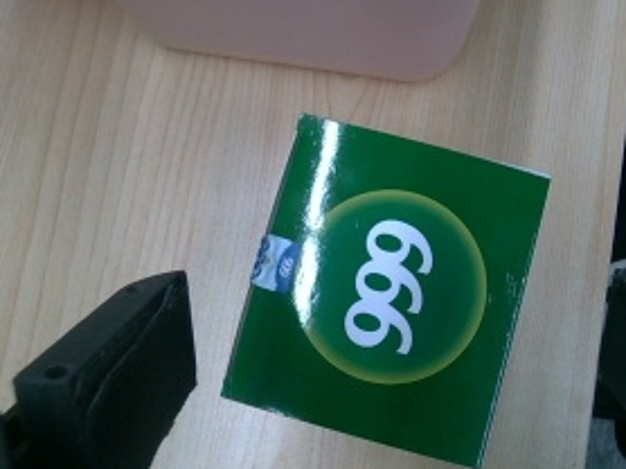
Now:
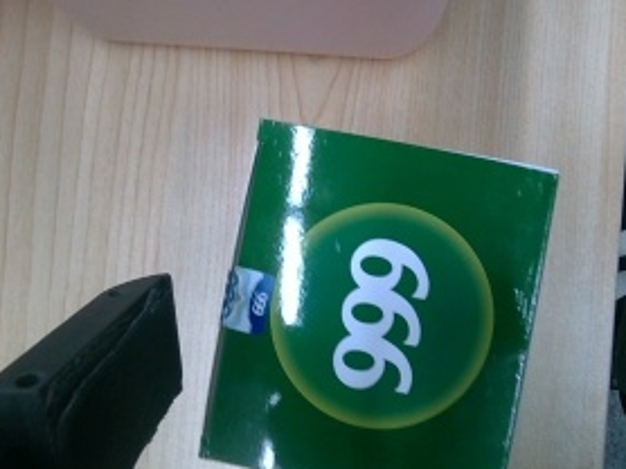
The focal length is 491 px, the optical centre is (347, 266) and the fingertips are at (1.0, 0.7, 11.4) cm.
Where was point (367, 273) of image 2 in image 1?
[380, 248]
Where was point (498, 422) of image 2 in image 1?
[485, 387]
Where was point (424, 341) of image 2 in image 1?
[424, 310]
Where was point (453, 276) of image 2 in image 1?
[454, 257]
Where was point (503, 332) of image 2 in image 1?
[493, 309]
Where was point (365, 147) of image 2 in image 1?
[387, 143]
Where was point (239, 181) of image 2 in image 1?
[270, 177]
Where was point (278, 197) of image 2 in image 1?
[309, 178]
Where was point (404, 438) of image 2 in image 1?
[401, 393]
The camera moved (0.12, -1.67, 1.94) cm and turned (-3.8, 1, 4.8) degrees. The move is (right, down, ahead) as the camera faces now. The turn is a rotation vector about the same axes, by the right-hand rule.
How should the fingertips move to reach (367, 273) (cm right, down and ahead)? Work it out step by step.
In image 1: (380, 248)
Lens distortion: small
Without the rotation = (380, 248) rotated by (3.8, -1, -4.8) degrees = (369, 213)
Shift in y = 213 - 273 = -60 px
Pixels from centre = 213 - 266 = -53 px
Depth = (focal length × move down - pixels from centre × move ahead) / shift = (491 × (-1.67) - (-53) × 1.94) / (-60) = (-819.97 - (-102.82)) / (-60) = -717.15 / (-60) = 12.0 cm
Right of the camera = (x - centre x) × depth / focal length = (367 - 347) × 12.0 / 491 = 0.5 cm
Down from the camera = (y - centre y) × depth / focal length = (273 - 266) × 12.0 / 491 = 0.2 cm
From the fingertips = (right, down, depth) - fingertips = (0.5, 0.2, 12.0) - (1.0, 0.7, 11.4) = (-0.5, -0.5, 0.6) cm
Between the fingers? maybe
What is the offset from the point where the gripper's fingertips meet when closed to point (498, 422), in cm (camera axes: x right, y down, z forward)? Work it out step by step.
In image 1: (485, 387)
Lens distortion: small
Without the rotation = (485, 387) rotated by (3.8, -1, -4.8) degrees = (482, 341)
Shift in y = 341 - 422 = -81 px
Pixels from centre = 341 - 266 = 75 px
Depth = (focal length × move down - pixels from centre × move ahead) / shift = (491 × (-1.67) - 75 × 1.94) / (-81) = (-819.97 - 145.5) / (-81) = -965.47 / (-81) = 11.9 cm
Right of the camera = (x - centre x) × depth / focal length = (498 - 347) × 11.9 / 491 = 3.7 cm
Down from the camera = (y - centre y) × depth / focal length = (422 - 266) × 11.9 / 491 = 3.8 cm
From the fingertips = (right, down, depth) - fingertips = (3.7, 3.8, 11.9) - (1.0, 0.7, 11.4) = (2.7, 3.1, 0.5) cm
Between the fingers? no
